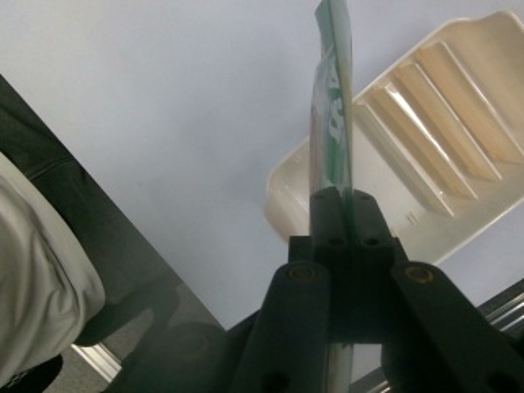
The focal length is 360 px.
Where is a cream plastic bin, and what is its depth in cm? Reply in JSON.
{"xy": [472, 123], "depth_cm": 33.2}
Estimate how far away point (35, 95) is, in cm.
36.0
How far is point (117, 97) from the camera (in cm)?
35.5
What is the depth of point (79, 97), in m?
0.357
